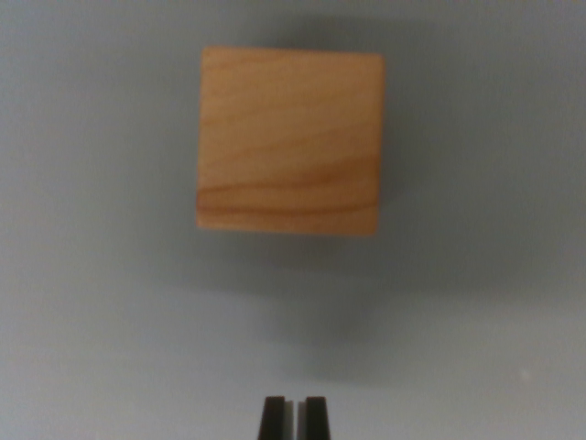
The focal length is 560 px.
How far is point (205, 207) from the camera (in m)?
0.13
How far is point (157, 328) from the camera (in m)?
0.18
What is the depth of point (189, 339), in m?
0.18
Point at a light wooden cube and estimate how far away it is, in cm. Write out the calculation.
Location: (289, 141)
Endpoints: (285, 232), (293, 50)
Apparent span = √((293 − 285)² + (232 − 50)²) = 182 px
Actual span ≈ 4.3 cm
Depth = focal length × actual span / apparent span = 560 × 4.3 / 182 = 13.2 cm
